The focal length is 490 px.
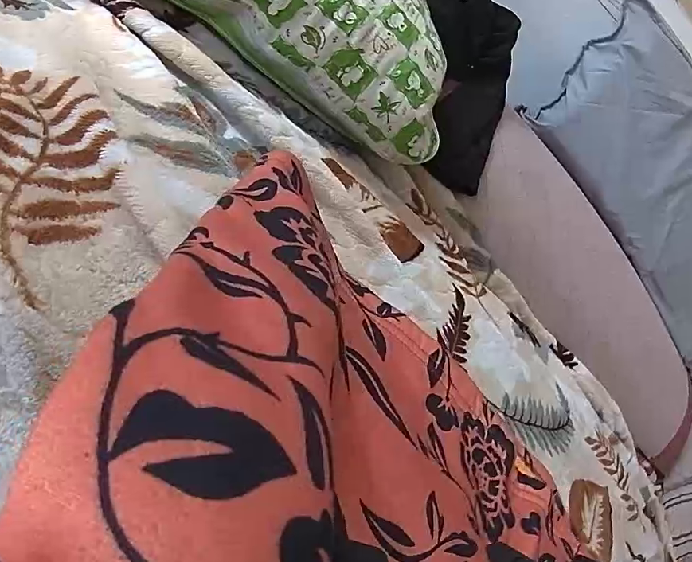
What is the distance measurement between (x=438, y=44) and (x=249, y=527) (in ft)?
1.676

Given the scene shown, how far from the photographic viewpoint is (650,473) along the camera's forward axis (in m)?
0.716

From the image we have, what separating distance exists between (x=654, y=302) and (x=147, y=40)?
2.779ft

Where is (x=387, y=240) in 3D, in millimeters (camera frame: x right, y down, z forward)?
(36, -36, 424)

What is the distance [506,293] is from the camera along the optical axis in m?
0.621

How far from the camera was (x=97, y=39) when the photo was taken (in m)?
0.301

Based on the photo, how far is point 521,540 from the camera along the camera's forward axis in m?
0.238

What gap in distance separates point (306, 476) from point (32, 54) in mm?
295

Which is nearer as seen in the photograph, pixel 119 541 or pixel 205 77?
pixel 119 541

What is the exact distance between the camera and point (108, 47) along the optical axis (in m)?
0.303

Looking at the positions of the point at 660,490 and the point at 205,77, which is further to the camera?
the point at 660,490

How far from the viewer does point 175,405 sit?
0.242 feet

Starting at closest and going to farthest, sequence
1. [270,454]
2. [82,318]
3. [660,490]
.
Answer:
[270,454] → [82,318] → [660,490]

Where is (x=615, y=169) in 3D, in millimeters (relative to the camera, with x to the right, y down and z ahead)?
(435, -197, 695)

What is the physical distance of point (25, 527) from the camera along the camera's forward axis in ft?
0.170

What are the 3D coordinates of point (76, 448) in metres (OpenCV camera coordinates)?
(-0.040, 0.024, 0.062)

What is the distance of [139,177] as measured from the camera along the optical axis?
0.738 feet

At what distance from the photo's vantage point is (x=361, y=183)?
465 mm

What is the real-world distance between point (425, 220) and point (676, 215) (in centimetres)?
51.1

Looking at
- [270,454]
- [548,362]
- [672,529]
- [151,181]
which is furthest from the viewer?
[672,529]

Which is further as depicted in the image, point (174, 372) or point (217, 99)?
point (217, 99)

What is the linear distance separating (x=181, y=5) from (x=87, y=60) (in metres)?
0.161

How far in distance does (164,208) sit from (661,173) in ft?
2.617
